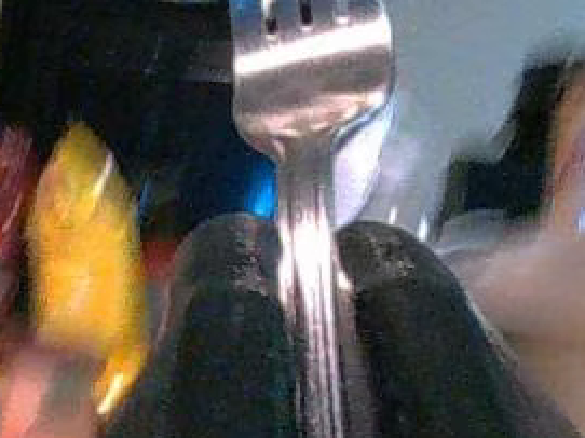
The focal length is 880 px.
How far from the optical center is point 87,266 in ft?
1.79

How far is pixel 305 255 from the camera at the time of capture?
9.5cm

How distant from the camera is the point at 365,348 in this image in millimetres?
75

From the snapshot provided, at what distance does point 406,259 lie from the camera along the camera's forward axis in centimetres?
8.6

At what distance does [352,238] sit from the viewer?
0.313ft

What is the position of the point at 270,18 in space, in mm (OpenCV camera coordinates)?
(-3, -29, 125)

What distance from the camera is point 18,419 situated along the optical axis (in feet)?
1.37

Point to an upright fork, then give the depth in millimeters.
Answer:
(298,14), 124 millimeters

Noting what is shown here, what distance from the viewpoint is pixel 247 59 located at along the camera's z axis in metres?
0.12

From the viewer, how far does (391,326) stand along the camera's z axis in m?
0.07
